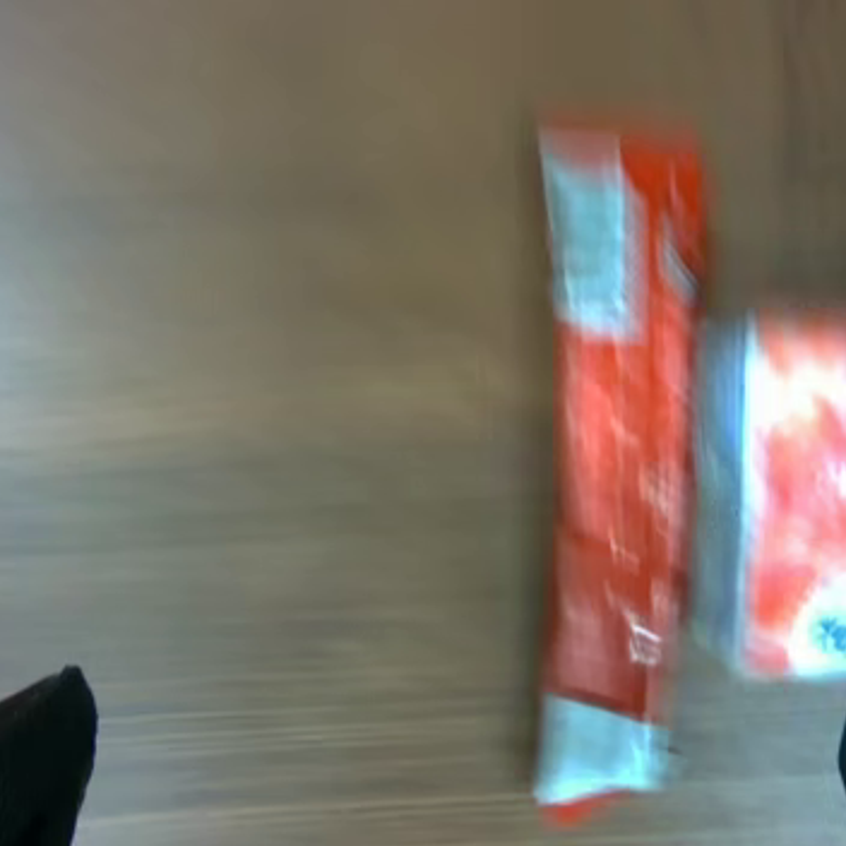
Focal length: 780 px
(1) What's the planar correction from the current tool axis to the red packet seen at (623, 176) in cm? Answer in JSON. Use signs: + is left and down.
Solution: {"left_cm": -3.1, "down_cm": -5.2}
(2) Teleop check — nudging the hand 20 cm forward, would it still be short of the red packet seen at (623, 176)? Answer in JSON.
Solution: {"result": false}
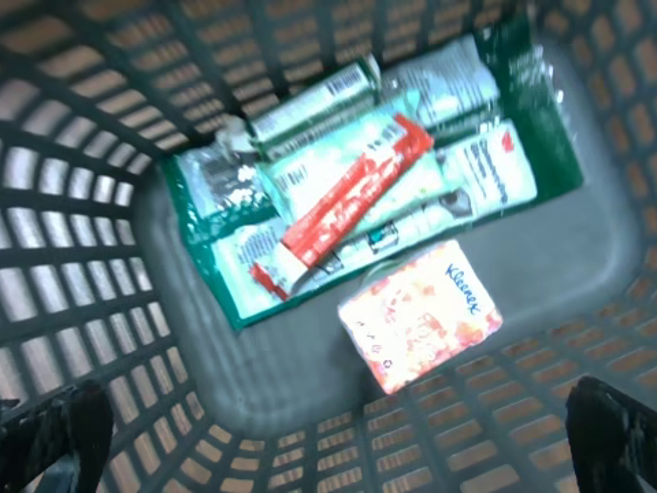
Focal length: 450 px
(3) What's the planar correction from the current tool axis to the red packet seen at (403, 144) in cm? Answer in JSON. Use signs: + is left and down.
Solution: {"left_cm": -4.1, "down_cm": -0.3}
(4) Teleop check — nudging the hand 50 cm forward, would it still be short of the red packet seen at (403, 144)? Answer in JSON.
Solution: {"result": false}
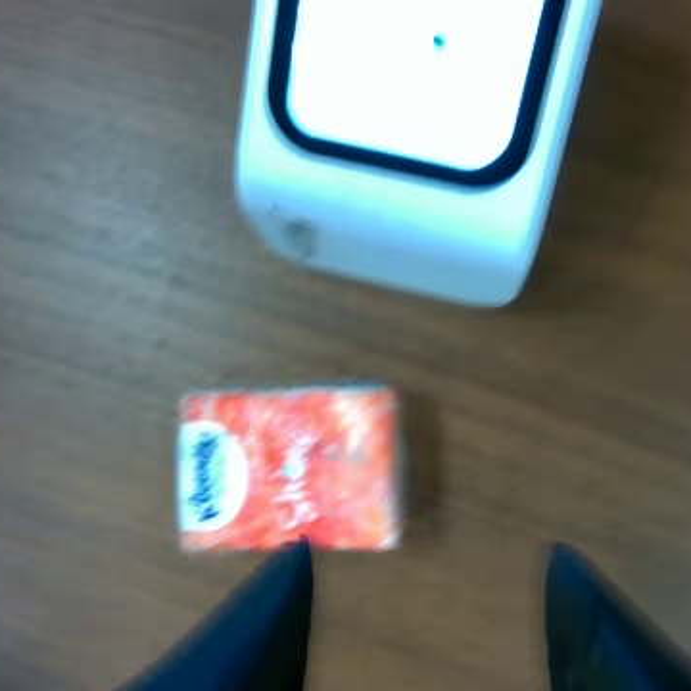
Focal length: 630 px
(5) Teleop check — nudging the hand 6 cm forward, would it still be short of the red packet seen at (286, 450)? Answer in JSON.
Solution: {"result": true}
